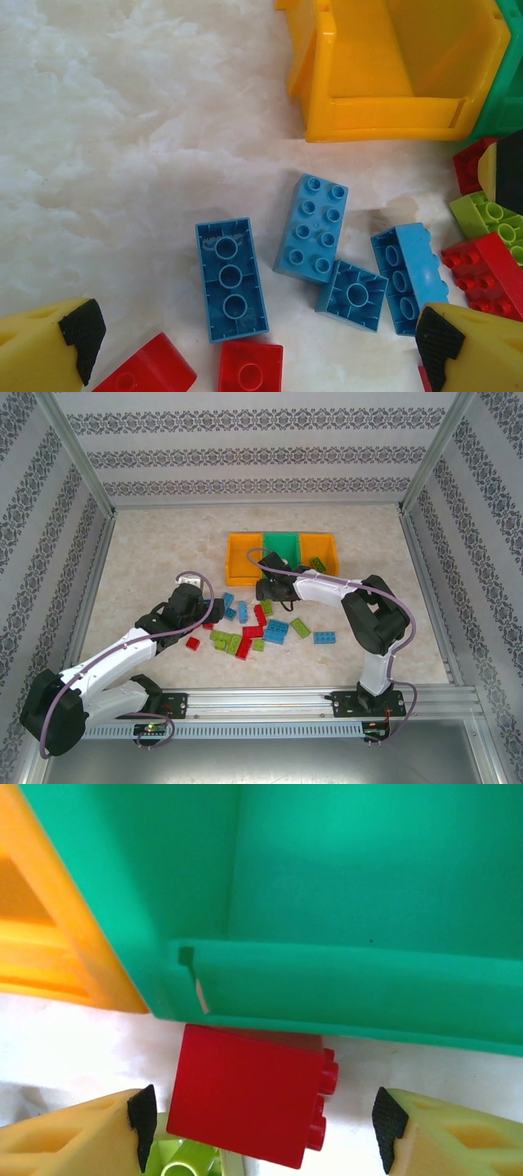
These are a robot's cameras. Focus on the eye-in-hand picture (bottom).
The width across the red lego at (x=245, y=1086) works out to 4.2 centimeters.
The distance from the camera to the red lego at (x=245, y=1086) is 8.6 centimeters.
